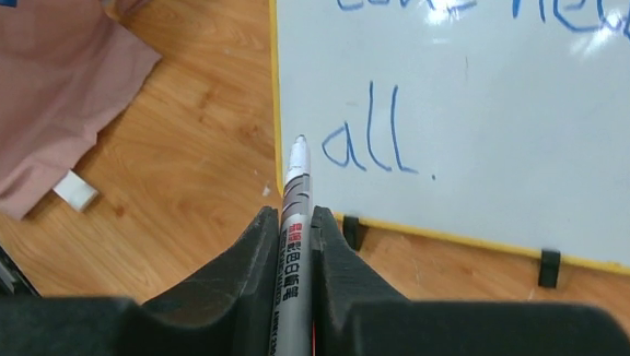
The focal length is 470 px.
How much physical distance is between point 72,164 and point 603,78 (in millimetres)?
540

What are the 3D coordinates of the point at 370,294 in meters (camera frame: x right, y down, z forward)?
(0.010, 0.020, 0.082)

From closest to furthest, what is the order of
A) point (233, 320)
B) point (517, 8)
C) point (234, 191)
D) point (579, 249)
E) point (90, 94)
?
1. point (233, 320)
2. point (517, 8)
3. point (579, 249)
4. point (234, 191)
5. point (90, 94)

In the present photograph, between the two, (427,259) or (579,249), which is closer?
(579,249)

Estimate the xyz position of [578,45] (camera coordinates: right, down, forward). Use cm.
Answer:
(16.9, -8.6, 29.6)

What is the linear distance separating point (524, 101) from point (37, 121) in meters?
0.551

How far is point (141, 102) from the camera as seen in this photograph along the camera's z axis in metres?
0.609

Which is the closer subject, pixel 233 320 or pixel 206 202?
pixel 233 320

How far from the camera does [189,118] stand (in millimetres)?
571

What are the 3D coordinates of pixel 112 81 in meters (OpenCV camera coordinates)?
(-0.274, -0.131, 0.628)

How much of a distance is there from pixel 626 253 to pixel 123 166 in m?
0.508

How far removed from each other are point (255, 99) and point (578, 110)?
0.353 meters

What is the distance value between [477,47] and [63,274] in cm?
46.1

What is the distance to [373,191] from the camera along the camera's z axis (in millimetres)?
396

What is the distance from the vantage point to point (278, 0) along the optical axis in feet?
1.203

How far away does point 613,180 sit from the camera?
0.319 meters

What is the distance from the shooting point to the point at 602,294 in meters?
0.361

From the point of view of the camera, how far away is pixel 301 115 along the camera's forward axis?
397mm

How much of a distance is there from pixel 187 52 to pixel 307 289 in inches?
23.12

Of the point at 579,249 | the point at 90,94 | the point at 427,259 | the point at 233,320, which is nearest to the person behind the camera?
the point at 233,320

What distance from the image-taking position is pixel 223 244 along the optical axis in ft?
1.545

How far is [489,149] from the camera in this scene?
34.4 centimetres
